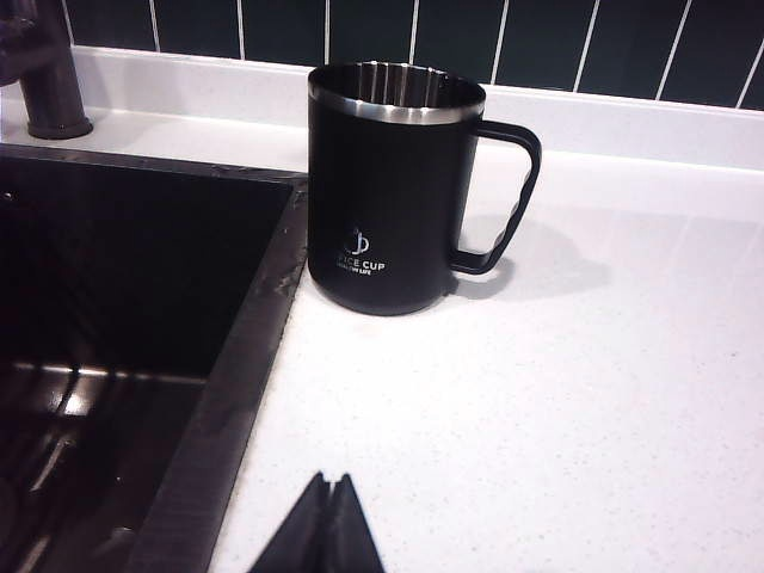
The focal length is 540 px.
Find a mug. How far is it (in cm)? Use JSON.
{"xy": [395, 192], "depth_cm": 24.6}
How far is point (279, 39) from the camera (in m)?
0.491
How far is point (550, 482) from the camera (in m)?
0.209
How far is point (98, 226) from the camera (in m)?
0.426
